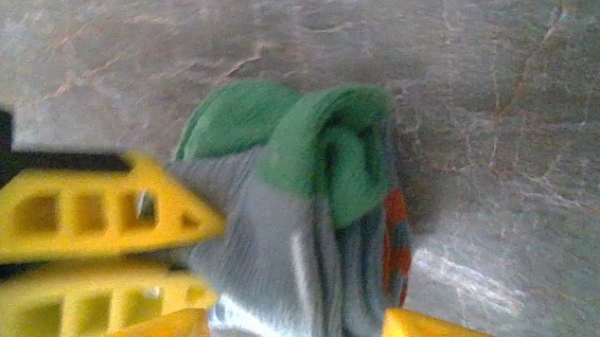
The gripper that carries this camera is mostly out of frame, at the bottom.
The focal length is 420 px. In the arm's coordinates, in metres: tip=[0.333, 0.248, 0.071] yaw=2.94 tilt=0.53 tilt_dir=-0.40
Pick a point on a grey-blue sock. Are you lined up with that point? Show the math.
Grey-blue sock: pixel (306, 224)
Where the gripper would land: (300, 322)
Gap right in the picture: about -0.001 m
Gap up in the picture: about 0.023 m
Picture right, in the arm's axes = (cos(yaw), sin(yaw)) = (cos(2.94), sin(2.94)) = (-0.980, 0.200)
Picture up, in the arm's axes = (-sin(yaw), cos(yaw)) = (-0.200, -0.980)
Move = gap right * picture right + gap up * picture up = -0.001 * (-0.980, 0.200) + 0.023 * (-0.200, -0.980) = (-0.004, -0.023) m
Target = tip + move = (0.333, 0.248) + (-0.004, -0.023) = (0.329, 0.225) m
Length of the move = sqrt((-0.004)^2 + (-0.023)^2) = 0.023 m
Lined up (within 0.02 m)? 0.023 >= 0.02, so no
